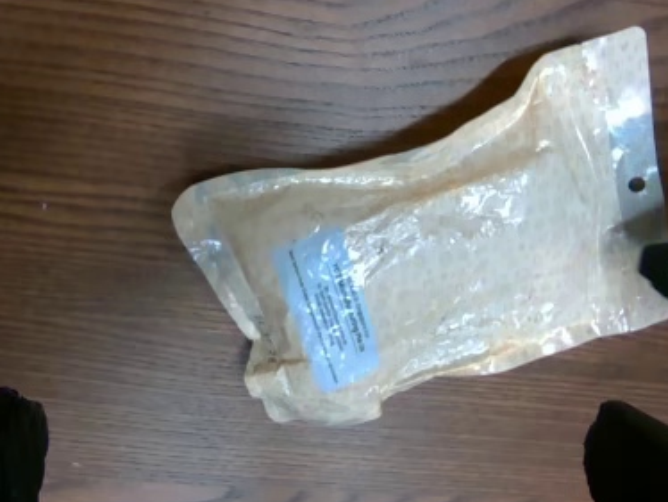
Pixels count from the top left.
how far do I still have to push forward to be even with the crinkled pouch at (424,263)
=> 160 mm
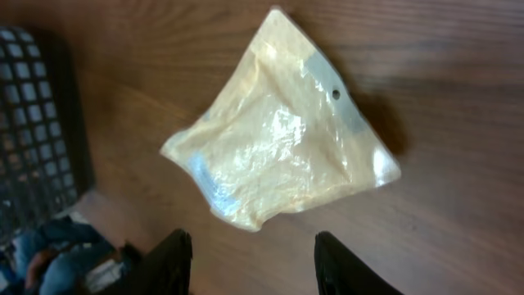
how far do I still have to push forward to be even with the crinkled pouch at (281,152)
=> 145 mm
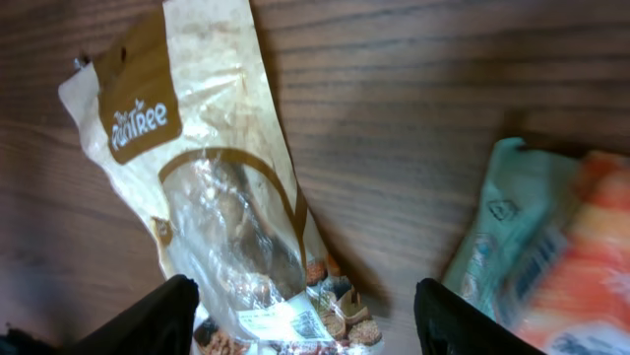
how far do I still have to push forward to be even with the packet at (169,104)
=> 85 mm
